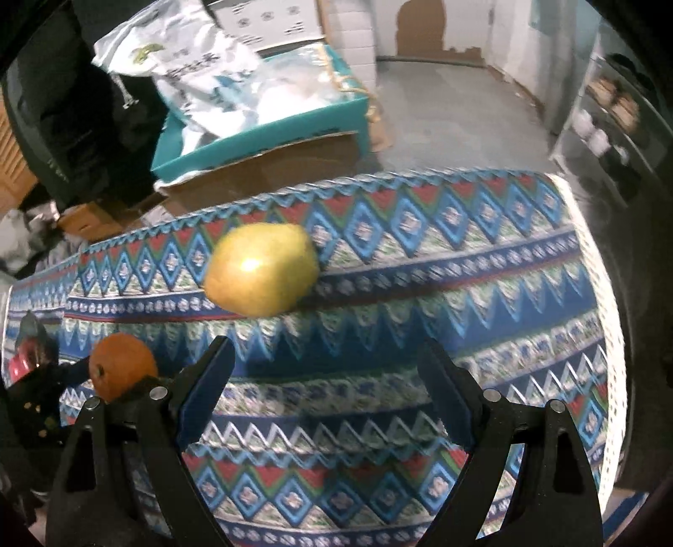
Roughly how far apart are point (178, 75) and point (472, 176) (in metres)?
0.425

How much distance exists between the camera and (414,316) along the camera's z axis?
179 mm

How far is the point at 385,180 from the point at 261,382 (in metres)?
0.188

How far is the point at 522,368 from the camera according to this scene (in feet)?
0.468

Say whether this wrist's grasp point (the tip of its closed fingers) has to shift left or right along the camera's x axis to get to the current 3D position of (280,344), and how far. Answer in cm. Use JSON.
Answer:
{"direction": "left", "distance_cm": 3.5}

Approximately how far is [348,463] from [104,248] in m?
0.335

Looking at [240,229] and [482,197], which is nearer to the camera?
[240,229]

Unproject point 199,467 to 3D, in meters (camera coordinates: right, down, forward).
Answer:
(-0.106, 0.164, 0.153)

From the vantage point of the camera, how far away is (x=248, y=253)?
0.490ft

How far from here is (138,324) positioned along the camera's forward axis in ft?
0.671

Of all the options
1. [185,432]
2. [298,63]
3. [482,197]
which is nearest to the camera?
[185,432]

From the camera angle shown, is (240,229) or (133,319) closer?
(240,229)

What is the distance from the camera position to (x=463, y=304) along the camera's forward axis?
174mm

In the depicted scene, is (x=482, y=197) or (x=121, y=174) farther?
(x=121, y=174)

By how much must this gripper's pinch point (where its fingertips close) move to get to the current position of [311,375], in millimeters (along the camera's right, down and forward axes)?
(-12, 38, 48)

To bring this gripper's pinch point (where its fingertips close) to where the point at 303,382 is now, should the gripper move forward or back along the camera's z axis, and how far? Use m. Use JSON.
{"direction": "forward", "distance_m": 0.047}

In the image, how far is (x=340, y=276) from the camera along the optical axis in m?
0.196

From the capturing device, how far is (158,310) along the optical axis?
20.7 centimetres

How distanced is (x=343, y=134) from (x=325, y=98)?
0.211 ft

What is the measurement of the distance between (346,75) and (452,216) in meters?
0.250

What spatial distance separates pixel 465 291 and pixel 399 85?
116.7 centimetres

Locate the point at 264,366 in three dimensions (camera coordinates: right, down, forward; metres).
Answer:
(-0.046, 0.071, 0.183)

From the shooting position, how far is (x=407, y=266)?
0.623 feet

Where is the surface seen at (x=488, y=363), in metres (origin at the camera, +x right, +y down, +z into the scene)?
(0.118, 0.066, 0.154)

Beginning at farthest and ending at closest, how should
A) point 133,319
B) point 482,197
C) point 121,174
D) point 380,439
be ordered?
point 121,174, point 133,319, point 482,197, point 380,439

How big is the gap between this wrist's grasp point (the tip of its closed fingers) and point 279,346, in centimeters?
7.1

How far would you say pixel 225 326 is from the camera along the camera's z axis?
197 millimetres
